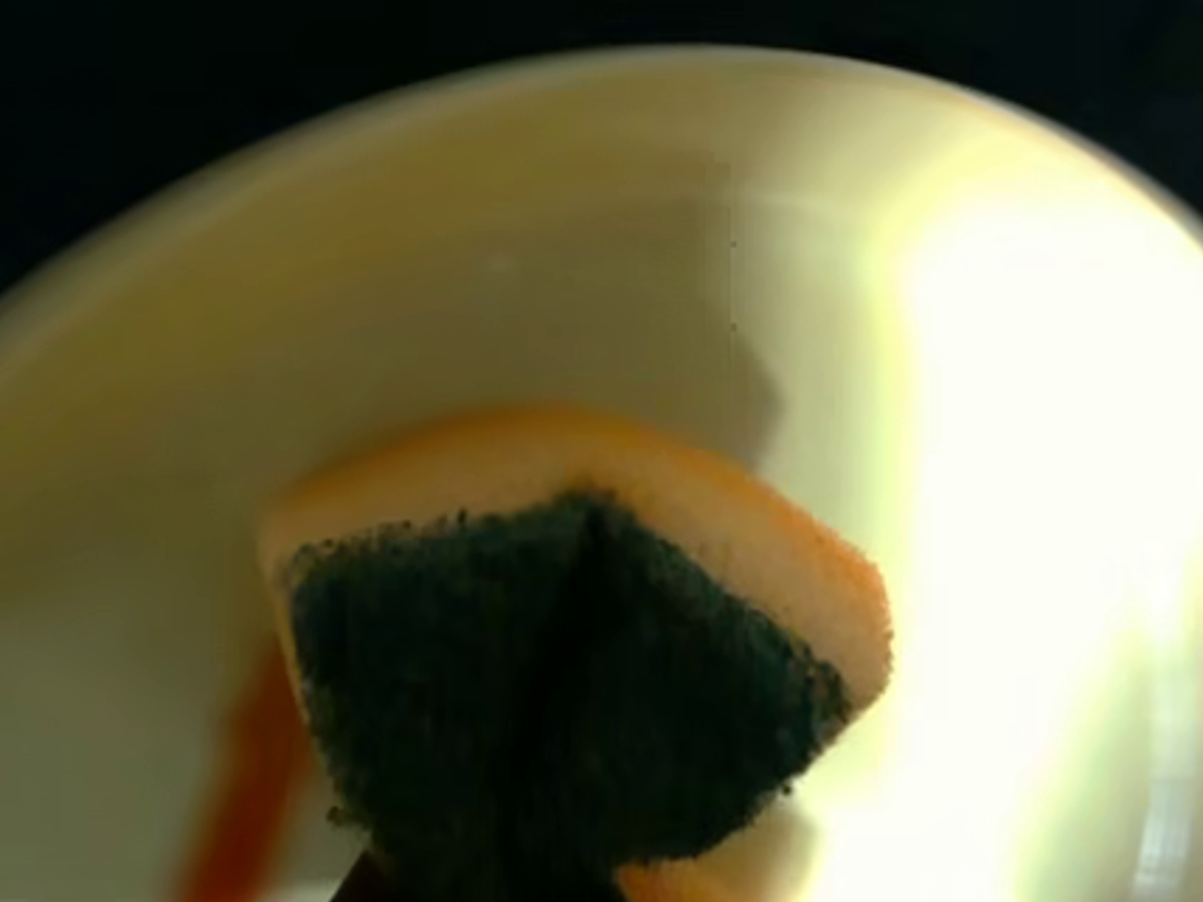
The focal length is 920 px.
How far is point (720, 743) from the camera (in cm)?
7.6
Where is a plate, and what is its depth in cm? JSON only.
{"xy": [777, 251], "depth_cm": 9.4}
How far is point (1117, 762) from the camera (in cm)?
12.4
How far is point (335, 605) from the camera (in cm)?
7.4
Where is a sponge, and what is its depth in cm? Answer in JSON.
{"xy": [583, 630], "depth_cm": 7.3}
